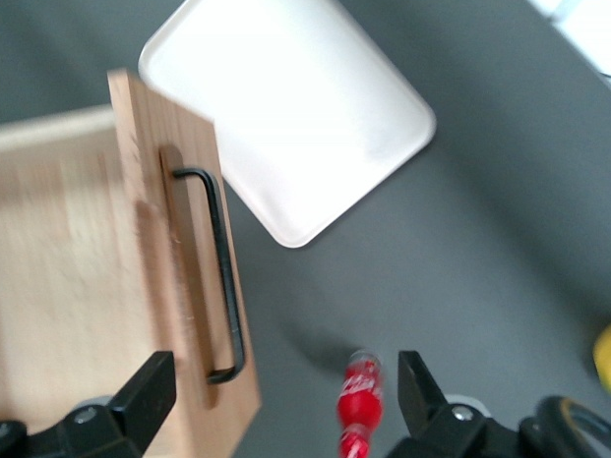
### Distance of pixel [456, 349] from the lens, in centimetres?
Depth: 52.7 centimetres.

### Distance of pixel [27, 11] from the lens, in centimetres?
Depth: 62.4 centimetres.

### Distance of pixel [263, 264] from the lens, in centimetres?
Depth: 57.2 centimetres.

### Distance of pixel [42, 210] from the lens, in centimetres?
Depth: 33.9 centimetres.

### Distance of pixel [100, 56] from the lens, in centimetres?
Depth: 60.3 centimetres.

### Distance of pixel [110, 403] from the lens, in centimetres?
Depth: 10.9 centimetres.

